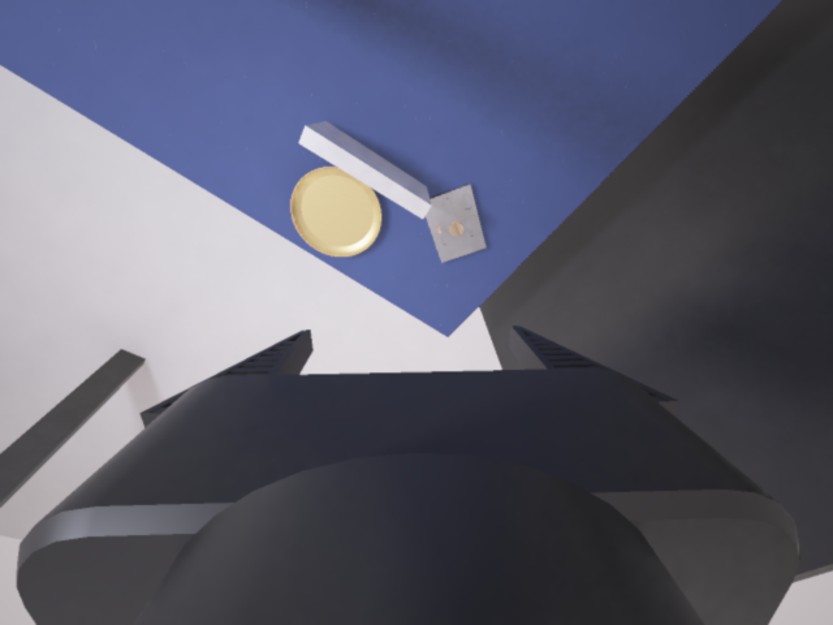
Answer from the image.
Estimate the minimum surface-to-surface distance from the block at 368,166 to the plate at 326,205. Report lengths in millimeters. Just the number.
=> 19
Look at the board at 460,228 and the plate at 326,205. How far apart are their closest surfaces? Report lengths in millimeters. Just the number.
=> 68
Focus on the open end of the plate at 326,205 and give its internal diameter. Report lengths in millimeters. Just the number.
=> 148
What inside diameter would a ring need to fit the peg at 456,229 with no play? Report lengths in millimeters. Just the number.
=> 24
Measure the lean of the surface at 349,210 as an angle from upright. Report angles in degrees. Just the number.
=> 90
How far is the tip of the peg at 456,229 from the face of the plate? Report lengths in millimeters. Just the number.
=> 8
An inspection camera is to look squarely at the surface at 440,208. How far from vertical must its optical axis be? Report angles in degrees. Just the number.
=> 0
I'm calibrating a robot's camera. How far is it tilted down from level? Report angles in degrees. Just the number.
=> 57
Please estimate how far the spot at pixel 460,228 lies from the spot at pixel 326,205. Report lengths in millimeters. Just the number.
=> 231
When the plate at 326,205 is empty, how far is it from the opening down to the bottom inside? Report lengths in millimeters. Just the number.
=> 12
